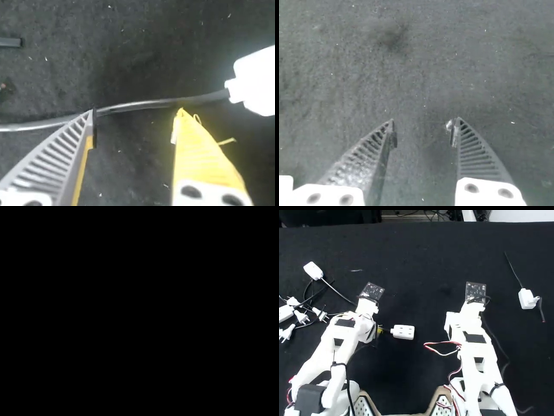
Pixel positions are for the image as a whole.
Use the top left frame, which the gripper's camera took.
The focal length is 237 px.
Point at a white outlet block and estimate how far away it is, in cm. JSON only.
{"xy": [265, 84], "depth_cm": 10.8}
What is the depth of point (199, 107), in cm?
13.0
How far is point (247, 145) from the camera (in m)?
0.129
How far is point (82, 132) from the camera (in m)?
0.106
